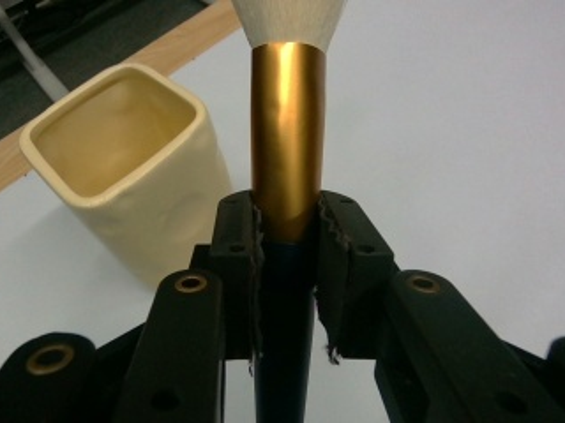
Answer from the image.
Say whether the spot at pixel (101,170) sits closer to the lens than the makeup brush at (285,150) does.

no

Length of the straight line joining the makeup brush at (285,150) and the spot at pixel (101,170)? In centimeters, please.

~19.5 cm

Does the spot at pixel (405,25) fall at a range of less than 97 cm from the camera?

yes

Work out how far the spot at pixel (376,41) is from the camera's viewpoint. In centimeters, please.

It's about 38.4 cm away.

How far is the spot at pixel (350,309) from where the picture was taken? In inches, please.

It's 2.9 in away.

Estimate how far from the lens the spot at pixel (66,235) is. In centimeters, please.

The camera is 28.7 cm from the spot at pixel (66,235).

